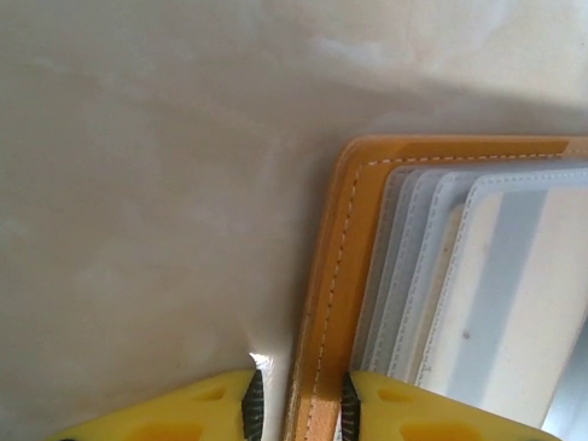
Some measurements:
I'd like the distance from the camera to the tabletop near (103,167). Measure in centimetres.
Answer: 6.5 centimetres.
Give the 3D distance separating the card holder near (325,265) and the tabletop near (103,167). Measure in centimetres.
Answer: 3.8 centimetres.
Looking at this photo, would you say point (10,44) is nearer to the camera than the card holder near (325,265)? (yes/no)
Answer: Yes.
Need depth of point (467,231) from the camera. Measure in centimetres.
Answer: 8.1 centimetres.
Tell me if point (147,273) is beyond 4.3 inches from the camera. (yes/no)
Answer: No.
